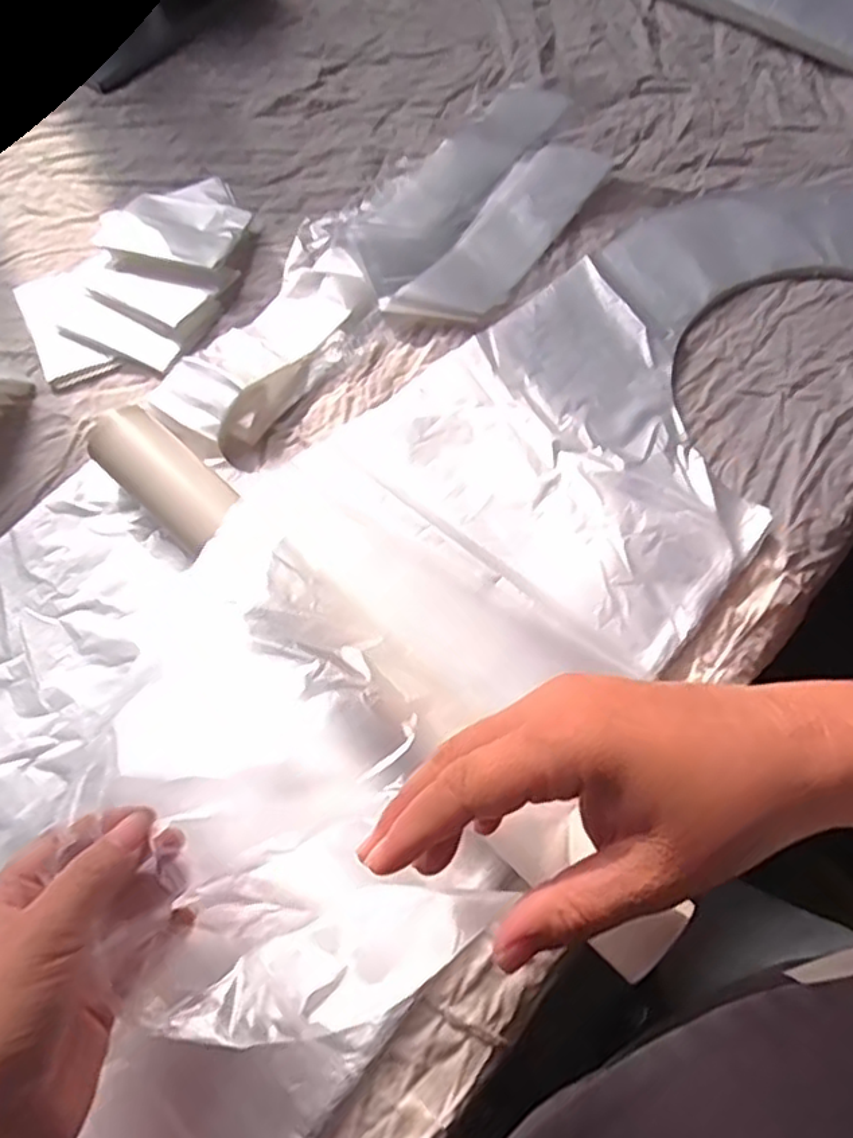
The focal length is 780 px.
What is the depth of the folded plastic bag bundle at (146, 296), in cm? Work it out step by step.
Edge pixels: (47, 383), (249, 210)
Real size: about 16.9 cm
Apparent size = sqrt((249 - 47)^2 + (383 - 210)^2) = 266 px
Depth = focal length * real size / apparent size = 780 * 16.9 / 266 = 49.6 cm
